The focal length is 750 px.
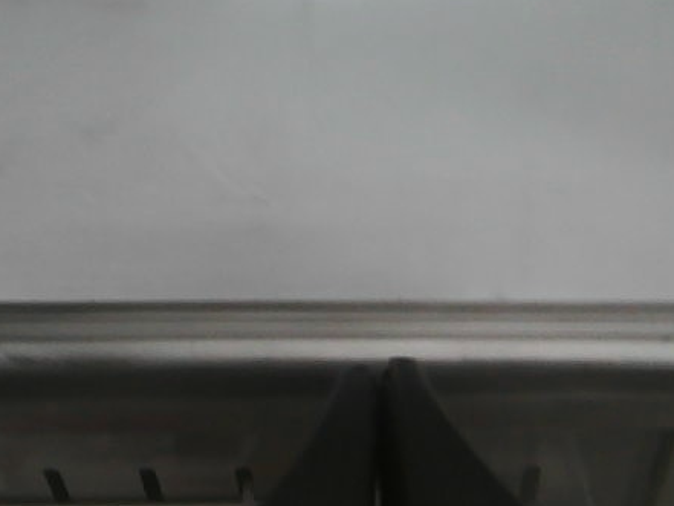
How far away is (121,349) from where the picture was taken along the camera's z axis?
0.708 feet

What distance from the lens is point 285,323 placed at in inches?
8.56

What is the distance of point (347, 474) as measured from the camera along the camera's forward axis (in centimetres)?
8.3

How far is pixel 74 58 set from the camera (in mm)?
231

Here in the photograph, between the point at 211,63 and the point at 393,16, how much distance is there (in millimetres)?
58

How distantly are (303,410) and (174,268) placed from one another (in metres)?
0.06

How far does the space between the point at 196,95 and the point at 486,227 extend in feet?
0.32

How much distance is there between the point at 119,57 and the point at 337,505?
18.7 cm

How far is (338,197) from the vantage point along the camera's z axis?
22.6cm

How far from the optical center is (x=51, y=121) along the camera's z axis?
9.07 inches

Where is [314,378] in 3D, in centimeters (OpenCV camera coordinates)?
(-0.6, 3.6, 21.8)

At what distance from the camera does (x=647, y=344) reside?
0.22 metres

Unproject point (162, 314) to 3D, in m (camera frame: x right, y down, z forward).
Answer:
(-0.050, 0.017, 0.221)

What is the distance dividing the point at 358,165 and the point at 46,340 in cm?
10.2

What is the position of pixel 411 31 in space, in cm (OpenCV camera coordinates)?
(2.3, -6.9, 22.8)

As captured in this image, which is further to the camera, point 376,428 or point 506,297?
point 506,297

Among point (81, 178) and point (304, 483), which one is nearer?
point (304, 483)

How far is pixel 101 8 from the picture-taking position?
0.761ft

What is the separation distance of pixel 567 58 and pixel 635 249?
0.06 m

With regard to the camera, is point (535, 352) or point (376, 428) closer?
point (376, 428)

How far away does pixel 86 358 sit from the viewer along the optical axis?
0.715 feet
